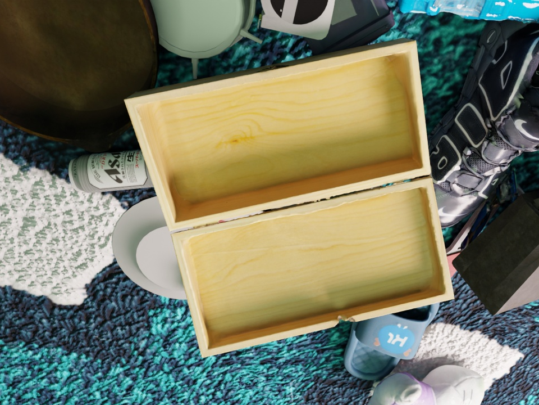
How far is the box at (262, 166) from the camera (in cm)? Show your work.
Opposite edges: (166, 224), (431, 168)
True span ≈ 25.1 cm
Apparent span = √((431 − 166)² + (224 − 168)²) = 271 px
Focal length ≈ 520 px
Distance = focal length × true span ÷ apparent span = 520 × 25.1 ÷ 271 = 48.2 cm
